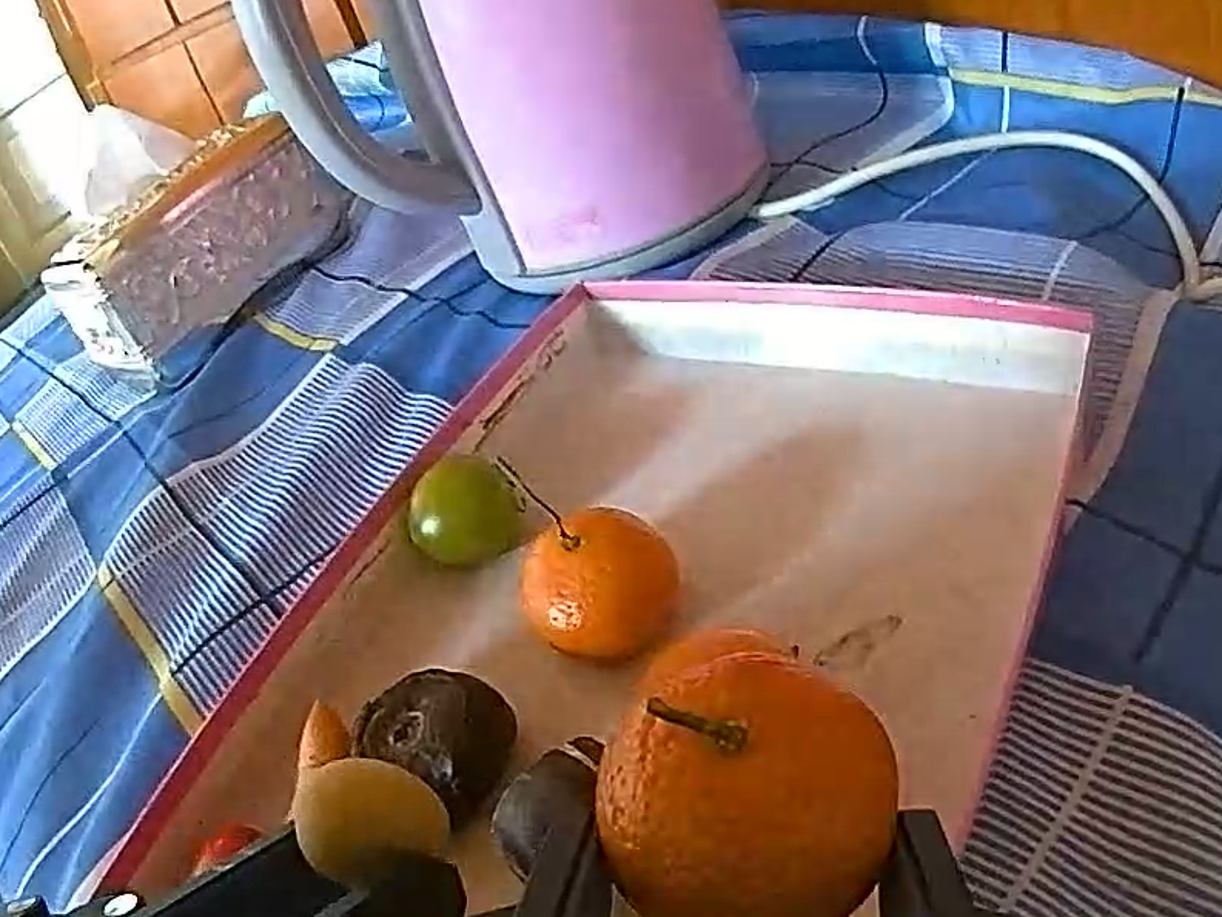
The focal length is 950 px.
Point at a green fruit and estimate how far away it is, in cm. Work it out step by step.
Position in the image: (467, 510)
Edge pixels: (407, 510), (523, 510)
Size in the image = 523 − 407 = 116 px
True size ≈ 3.5 cm
Depth = focal length × true size ÷ size in the image = 950 × 3.5 ÷ 116 = 28.7 cm
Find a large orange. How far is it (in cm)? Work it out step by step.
Position in the image: (749, 788)
Edge pixels: (609, 746), (882, 863)
Size in the image = √((882 − 609)² + (863 − 746)²) = 297 px
True size ≈ 3.5 cm
Depth = focal length × true size ÷ size in the image = 950 × 3.5 ÷ 297 = 11.2 cm
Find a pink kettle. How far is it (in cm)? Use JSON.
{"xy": [544, 16], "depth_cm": 30.3}
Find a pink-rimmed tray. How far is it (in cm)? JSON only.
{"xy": [852, 469], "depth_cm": 27.2}
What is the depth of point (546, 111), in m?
0.328
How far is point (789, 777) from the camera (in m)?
0.104
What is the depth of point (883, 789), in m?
0.108
